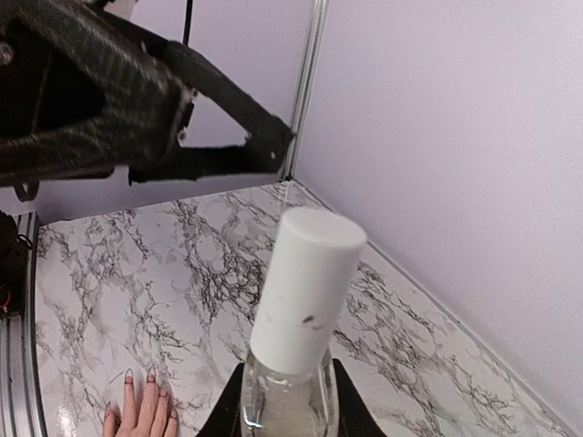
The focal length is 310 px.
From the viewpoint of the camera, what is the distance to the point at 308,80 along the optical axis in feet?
2.717

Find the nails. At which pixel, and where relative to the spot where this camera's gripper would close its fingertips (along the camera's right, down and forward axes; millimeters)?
(129, 374), offset (-214, 169, 270)

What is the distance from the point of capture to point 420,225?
0.629 meters

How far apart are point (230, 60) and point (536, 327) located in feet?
2.879

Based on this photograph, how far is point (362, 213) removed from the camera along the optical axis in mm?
764

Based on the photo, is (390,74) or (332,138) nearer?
(390,74)

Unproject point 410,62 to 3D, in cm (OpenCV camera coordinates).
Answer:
(26.7, -32.2, 57.0)

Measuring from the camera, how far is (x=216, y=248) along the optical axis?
62.3 centimetres

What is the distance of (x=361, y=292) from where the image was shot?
1.925ft

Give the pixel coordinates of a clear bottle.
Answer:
(305,291)

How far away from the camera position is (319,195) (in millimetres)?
886

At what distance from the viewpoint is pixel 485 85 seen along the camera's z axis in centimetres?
45.0

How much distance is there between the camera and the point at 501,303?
486 millimetres

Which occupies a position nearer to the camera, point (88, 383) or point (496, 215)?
point (88, 383)

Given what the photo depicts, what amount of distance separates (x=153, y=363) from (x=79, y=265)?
0.860ft

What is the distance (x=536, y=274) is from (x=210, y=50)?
0.820m

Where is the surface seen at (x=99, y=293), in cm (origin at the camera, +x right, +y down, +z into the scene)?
(-31.6, 13.4, 46.7)

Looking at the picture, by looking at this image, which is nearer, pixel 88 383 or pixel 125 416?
pixel 125 416

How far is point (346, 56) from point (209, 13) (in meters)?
0.349
